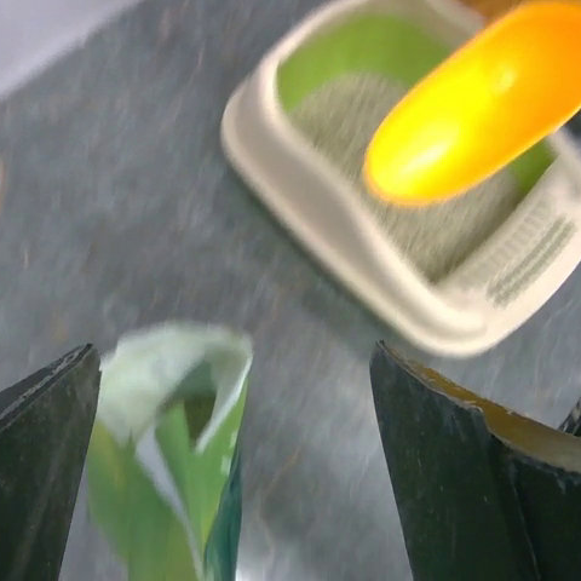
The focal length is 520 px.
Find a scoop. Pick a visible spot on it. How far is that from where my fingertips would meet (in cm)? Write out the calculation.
Where the fingertips would meet: at (235, 357), depth ≈ 14.9 cm
Scoop: at (517, 81), depth ≈ 24.9 cm
Ahead = object depth - fingertip depth = 24.9 - 14.9 = 10.0 cm
Right of the fingertips ≈ 13.4 cm
Down from the fingertips ≈ -12.0 cm
Straight-line distance = sqrt(ahead^2 + right^2 + down^2) = sqrt(10.0^2 + 13.4^2 + (-12.0)^2) = 20.6 cm
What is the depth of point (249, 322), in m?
0.554
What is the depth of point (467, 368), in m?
0.554
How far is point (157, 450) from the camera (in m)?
0.251
